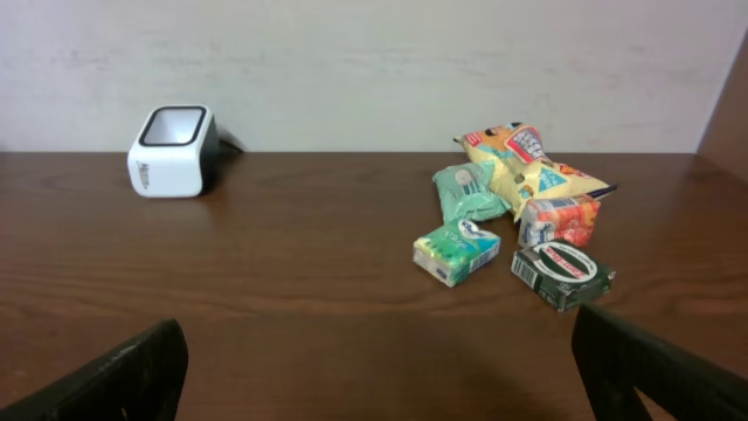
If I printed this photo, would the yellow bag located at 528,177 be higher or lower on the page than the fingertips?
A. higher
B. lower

A

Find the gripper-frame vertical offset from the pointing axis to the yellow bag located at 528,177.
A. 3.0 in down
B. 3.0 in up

A

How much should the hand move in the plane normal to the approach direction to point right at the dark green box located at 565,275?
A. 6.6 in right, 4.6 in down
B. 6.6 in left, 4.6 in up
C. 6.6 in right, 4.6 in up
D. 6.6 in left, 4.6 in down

A

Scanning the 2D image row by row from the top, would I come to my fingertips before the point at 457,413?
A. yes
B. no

A

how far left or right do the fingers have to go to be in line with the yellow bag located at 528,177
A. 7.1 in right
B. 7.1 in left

A

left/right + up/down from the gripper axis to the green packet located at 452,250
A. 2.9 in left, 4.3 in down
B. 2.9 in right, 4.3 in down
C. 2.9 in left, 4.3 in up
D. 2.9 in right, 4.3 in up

B

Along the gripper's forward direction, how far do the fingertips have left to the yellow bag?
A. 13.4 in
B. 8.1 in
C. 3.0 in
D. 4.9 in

A

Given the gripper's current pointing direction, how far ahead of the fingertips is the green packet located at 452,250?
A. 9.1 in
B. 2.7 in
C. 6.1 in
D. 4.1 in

A

